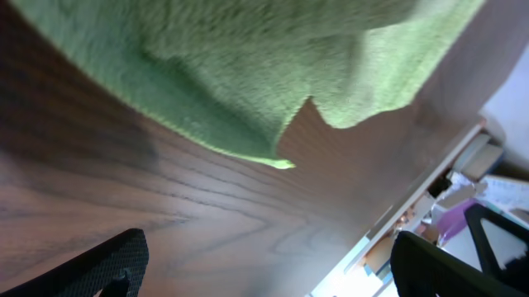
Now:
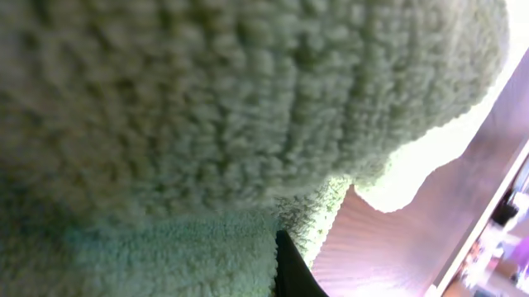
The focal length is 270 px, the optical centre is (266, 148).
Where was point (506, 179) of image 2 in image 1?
[447, 159]
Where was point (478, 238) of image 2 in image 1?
[414, 204]
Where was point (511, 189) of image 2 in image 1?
[449, 168]
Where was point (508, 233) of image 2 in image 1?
[438, 203]
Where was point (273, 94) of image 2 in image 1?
out of view
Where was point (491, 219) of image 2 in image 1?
[427, 190]
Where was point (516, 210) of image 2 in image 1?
[448, 185]
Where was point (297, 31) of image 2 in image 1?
out of view
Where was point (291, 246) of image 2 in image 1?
on the gripper
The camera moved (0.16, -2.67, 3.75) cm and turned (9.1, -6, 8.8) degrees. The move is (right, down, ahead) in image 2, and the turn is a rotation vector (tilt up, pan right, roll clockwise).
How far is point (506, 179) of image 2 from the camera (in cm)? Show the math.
Match in image 1: (447, 159)
Lens distortion: small
With the camera's turn undone = (447, 159) rotated by (-9.1, 6, -8.8) degrees = (497, 172)
Shift in x = 497 - 506 = -9 px, too small to triangulate
Depth by eye ≈ 86.8 cm
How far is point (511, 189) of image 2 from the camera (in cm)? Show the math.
Match in image 1: (449, 168)
Lens distortion: small
With the camera's turn undone = (449, 168) rotated by (-9.1, 6, -8.8) degrees = (502, 182)
Shift in x = 502 - 511 = -9 px, too small to triangulate
Depth by eye ≈ 95.0 cm
